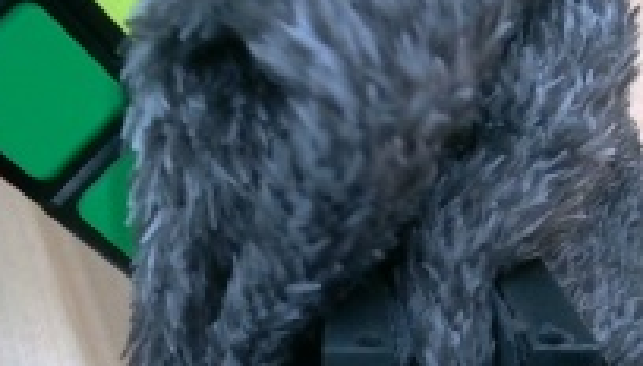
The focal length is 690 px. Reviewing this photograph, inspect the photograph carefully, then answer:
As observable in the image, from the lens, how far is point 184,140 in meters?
0.082

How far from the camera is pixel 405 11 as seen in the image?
0.263 feet

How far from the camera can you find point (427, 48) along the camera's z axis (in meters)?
0.080

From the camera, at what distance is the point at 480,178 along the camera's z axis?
8.5 centimetres

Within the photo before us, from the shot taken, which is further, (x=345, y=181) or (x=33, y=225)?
(x=33, y=225)

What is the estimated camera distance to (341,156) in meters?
0.076

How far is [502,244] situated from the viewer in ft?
0.274

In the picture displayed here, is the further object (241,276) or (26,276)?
(26,276)

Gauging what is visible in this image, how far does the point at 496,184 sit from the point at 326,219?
0.023 m

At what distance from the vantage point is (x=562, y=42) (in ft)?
0.292

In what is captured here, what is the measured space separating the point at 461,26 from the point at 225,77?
0.093ft

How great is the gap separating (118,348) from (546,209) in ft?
0.451

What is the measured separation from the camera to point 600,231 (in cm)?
10.2

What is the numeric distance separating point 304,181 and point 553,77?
36mm

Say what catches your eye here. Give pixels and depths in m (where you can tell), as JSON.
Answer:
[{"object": "cube", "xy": [1, 70]}, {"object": "cloth", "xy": [398, 102], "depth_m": 0.078}]

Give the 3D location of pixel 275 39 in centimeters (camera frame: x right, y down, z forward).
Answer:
(-0.5, -1.5, 7.7)

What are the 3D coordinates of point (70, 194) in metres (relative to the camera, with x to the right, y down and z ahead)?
(-0.041, 0.002, 0.118)
